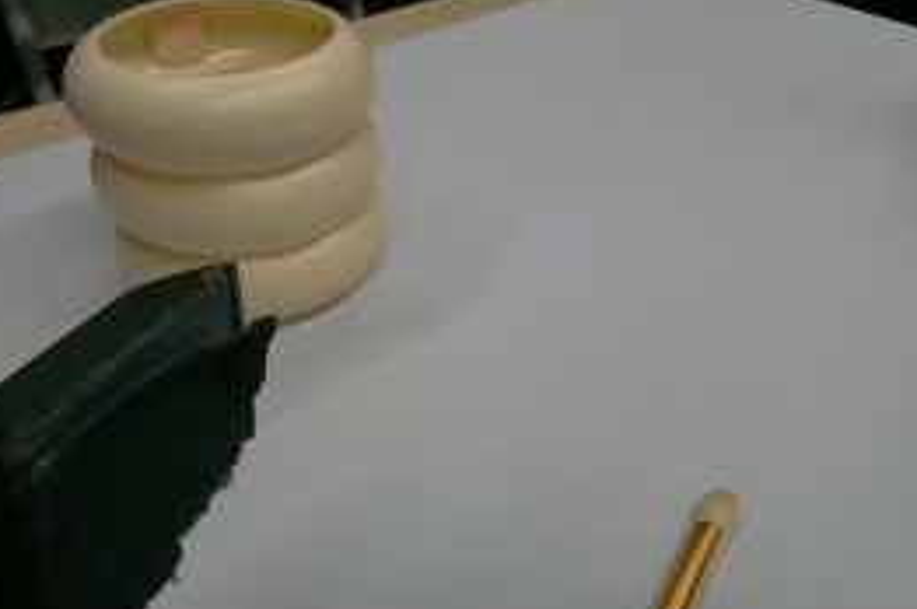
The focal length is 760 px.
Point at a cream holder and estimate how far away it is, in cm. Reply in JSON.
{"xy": [218, 78], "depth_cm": 23.7}
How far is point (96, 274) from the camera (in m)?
0.307
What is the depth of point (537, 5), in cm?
60.3
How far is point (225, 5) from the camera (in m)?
0.299
